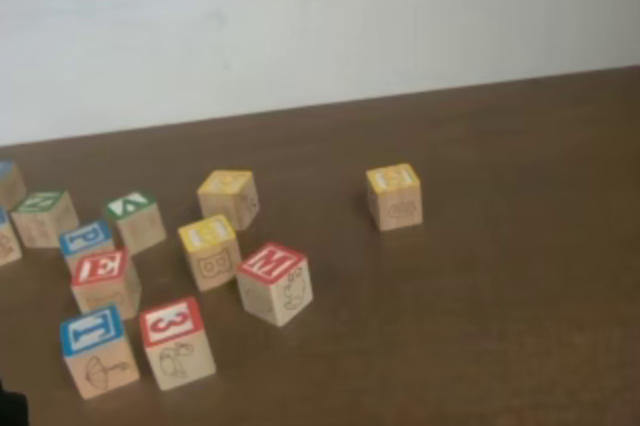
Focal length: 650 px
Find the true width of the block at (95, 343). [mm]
Approximately 31mm.
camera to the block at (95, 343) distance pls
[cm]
About 32.4cm.
